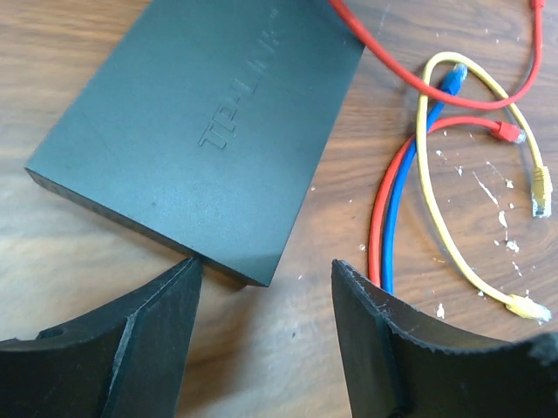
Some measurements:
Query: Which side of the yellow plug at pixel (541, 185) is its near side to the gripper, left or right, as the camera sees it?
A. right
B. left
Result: B.
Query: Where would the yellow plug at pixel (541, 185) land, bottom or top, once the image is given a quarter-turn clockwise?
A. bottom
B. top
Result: A.
